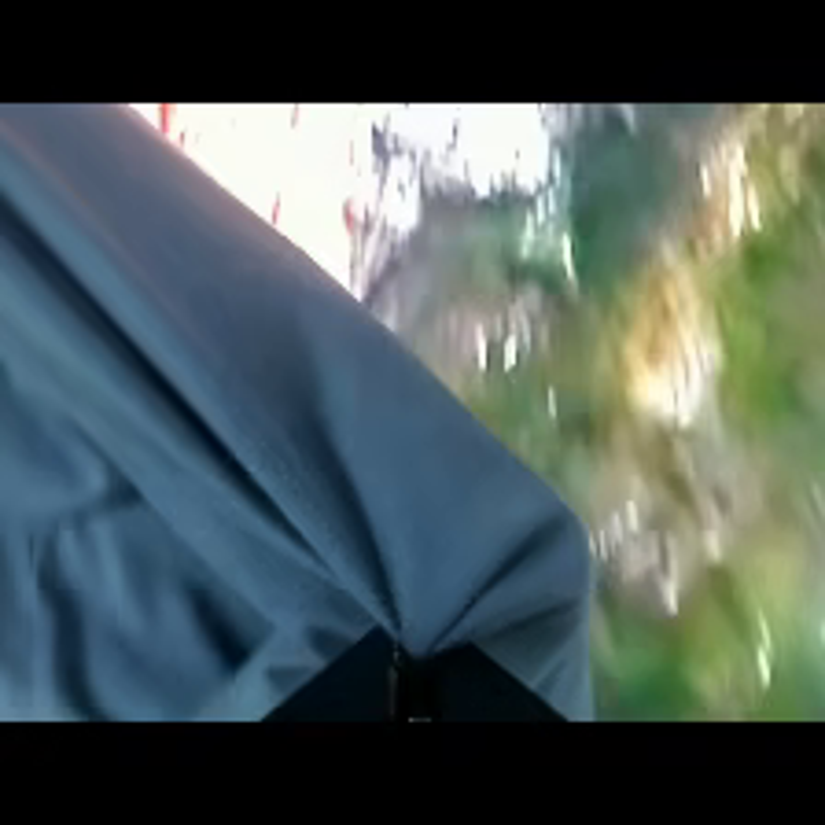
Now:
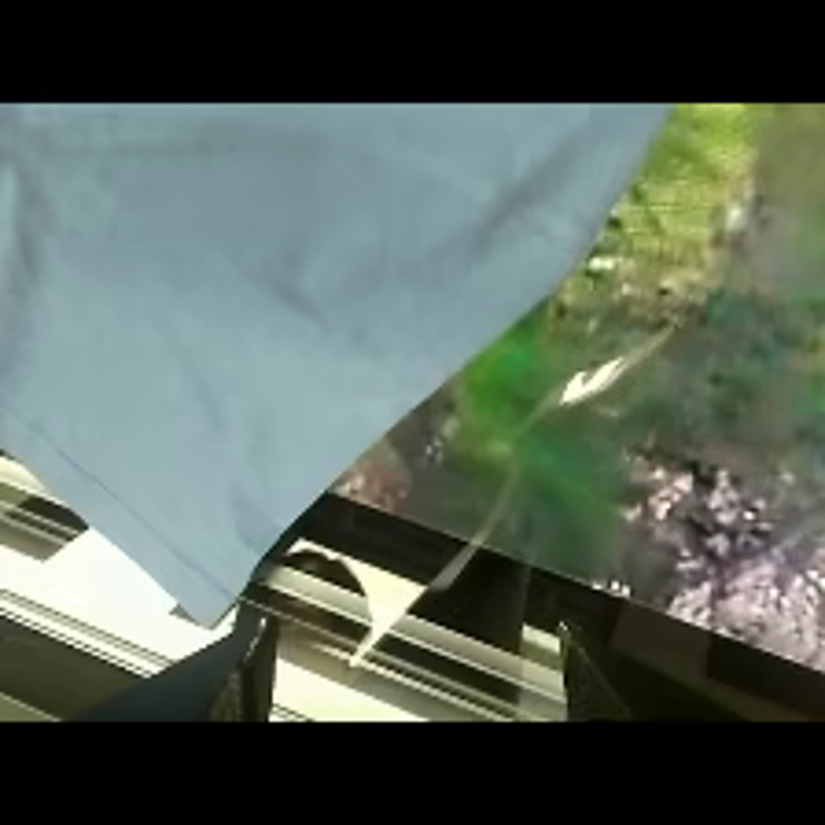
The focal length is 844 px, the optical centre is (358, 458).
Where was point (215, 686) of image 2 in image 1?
on the gripper
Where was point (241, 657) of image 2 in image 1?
on the gripper
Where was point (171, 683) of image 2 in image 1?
on the gripper
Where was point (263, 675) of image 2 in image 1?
on the gripper
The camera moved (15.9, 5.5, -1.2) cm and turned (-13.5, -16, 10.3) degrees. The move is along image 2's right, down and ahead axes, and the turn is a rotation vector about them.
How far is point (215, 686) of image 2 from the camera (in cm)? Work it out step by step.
Match in image 1: it moves with the camera, so can't triangulate
Estimated depth ≈ 15.3 cm
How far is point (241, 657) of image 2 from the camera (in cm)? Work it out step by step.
Match in image 1: it moves with the camera, so can't triangulate
Estimated depth ≈ 16.8 cm
